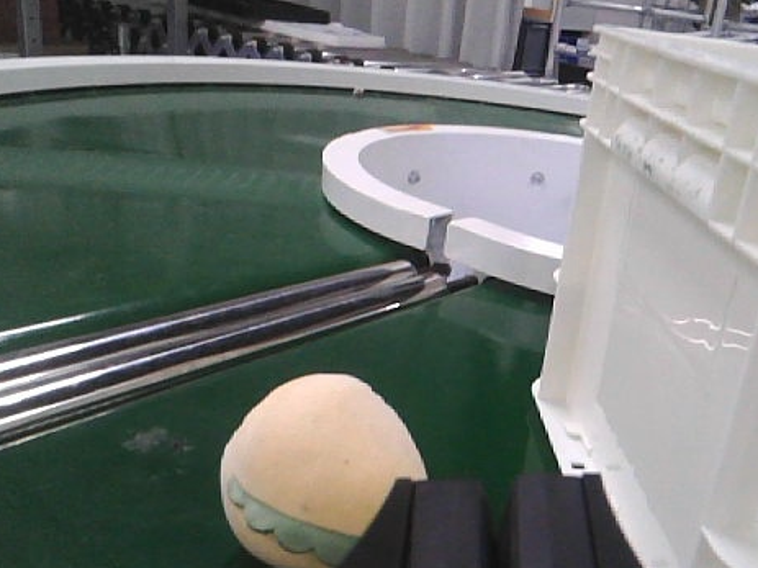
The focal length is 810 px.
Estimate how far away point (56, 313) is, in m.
0.54
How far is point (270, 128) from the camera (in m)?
1.17
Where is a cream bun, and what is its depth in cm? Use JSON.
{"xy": [318, 472], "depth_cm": 29.2}
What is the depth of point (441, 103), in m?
1.56
